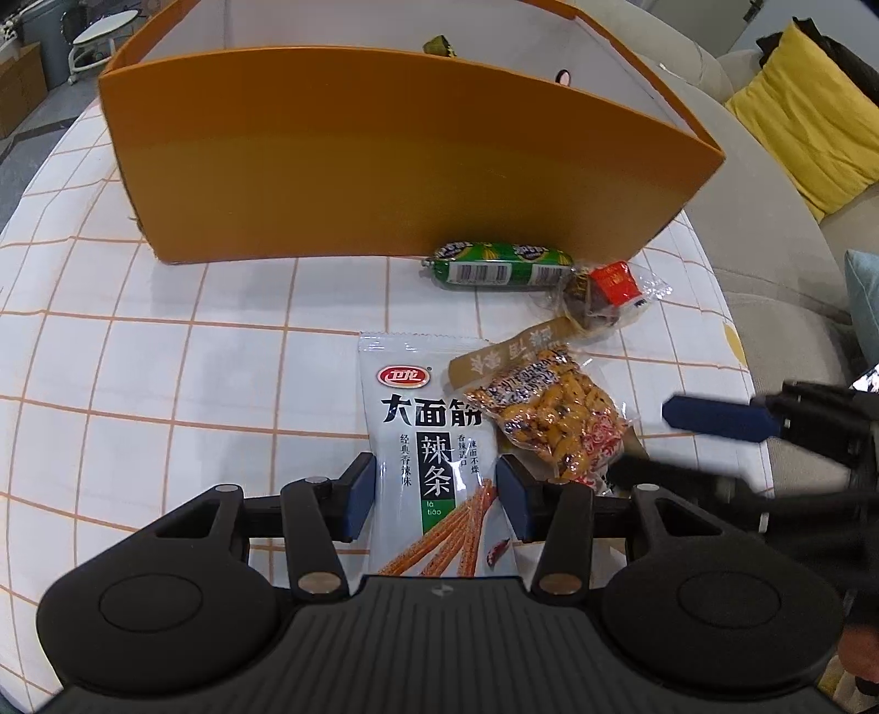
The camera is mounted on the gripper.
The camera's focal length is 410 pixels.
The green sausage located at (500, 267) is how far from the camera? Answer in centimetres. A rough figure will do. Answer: ~21 centimetres
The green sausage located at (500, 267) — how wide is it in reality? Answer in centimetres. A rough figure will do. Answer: ~2 centimetres
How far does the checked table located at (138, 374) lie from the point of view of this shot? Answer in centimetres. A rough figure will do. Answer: ~15 centimetres
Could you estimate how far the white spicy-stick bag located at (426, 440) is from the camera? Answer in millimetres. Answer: ~158 millimetres
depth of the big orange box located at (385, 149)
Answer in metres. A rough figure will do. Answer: ~0.15 metres
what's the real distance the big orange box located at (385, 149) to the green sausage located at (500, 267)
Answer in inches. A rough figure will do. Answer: ~3 inches
